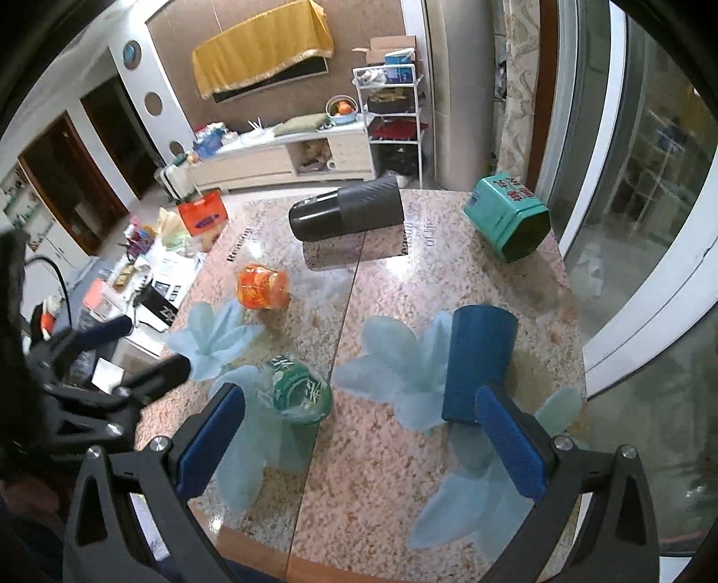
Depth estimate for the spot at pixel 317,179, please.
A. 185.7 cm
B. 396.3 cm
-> A. 185.7 cm
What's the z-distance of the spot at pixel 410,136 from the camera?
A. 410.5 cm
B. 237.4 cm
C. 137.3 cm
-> C. 137.3 cm
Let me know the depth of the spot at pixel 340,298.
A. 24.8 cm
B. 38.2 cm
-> B. 38.2 cm
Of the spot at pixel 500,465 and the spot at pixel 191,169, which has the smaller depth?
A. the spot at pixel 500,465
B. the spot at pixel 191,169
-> A. the spot at pixel 500,465
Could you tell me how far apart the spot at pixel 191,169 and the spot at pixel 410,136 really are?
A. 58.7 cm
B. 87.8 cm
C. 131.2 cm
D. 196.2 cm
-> D. 196.2 cm
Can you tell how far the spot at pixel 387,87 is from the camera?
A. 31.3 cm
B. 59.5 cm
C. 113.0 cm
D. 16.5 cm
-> C. 113.0 cm
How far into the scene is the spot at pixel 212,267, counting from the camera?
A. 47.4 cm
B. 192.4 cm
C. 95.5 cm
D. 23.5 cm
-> A. 47.4 cm
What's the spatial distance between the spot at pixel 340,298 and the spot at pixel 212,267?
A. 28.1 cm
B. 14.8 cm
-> A. 28.1 cm
